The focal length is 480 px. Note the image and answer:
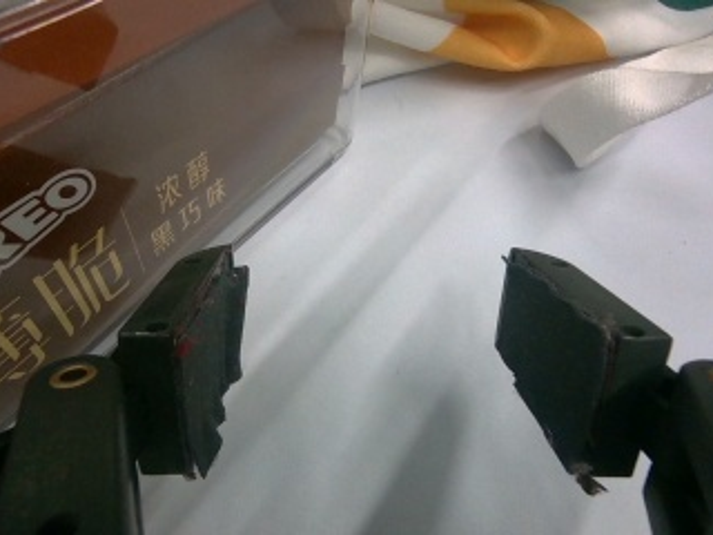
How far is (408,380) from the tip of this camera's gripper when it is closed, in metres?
0.023

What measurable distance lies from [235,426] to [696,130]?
204 millimetres

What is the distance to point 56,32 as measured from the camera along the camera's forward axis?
0.218ft

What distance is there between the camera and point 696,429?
2.36 inches

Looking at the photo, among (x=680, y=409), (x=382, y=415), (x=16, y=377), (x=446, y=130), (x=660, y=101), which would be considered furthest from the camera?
(x=446, y=130)

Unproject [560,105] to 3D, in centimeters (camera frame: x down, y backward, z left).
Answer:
(-5.2, -15.8, -6.5)

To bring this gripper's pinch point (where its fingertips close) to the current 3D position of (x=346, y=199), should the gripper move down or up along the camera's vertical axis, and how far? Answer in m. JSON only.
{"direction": "up", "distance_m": 0.028}

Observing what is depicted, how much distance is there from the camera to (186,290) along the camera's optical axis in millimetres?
73

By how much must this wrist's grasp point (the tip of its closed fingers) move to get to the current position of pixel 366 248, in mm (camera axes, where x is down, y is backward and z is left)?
(-12, -26, 0)

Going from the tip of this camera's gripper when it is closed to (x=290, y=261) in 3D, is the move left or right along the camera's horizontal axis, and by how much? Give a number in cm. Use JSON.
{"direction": "left", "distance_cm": 2.1}

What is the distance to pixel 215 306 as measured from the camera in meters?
0.078

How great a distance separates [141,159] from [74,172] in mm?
14

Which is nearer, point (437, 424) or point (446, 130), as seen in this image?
point (437, 424)

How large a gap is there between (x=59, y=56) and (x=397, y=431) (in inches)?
3.77

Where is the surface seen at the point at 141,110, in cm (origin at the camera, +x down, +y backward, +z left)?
(-2.8, -8.4, 3.9)

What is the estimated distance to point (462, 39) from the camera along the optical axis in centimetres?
17.6

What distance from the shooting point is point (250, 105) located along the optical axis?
0.112 m

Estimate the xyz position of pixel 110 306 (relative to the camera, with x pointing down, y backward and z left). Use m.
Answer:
(0.009, -0.102, 0.054)

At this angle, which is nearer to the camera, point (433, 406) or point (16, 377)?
point (16, 377)

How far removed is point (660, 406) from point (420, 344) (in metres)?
0.060

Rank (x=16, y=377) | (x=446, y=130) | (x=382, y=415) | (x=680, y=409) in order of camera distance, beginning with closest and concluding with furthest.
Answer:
(x=680, y=409), (x=16, y=377), (x=382, y=415), (x=446, y=130)

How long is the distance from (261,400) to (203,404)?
38 millimetres

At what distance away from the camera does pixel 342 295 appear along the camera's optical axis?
12.9cm

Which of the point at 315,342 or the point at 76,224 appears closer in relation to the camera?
the point at 76,224

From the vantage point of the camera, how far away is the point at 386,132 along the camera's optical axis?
0.172m

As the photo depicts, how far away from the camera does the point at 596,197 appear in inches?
6.51

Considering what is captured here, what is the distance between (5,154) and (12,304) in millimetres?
27
